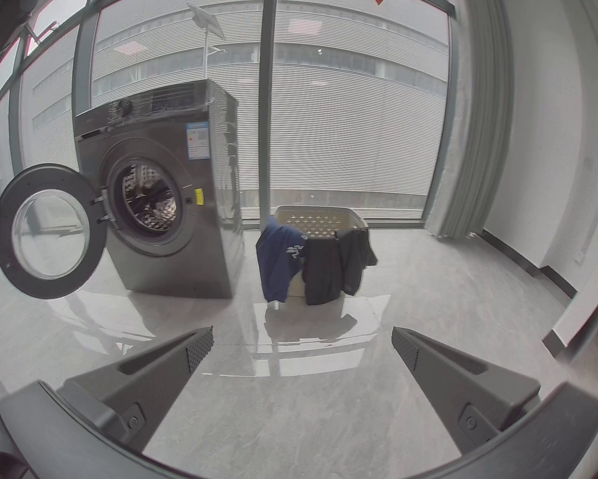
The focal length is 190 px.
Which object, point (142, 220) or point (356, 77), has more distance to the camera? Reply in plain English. Point (356, 77), by depth.
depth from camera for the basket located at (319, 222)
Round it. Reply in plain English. Somewhere near 94 centimetres.
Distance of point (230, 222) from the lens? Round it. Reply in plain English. I'd estimate 76 centimetres.
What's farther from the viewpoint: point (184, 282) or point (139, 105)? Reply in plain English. Point (184, 282) is further.
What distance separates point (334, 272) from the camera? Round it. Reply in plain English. It's roughly 72 centimetres from the lens.
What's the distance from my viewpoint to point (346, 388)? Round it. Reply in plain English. Point (346, 388) sits about 51 centimetres away.
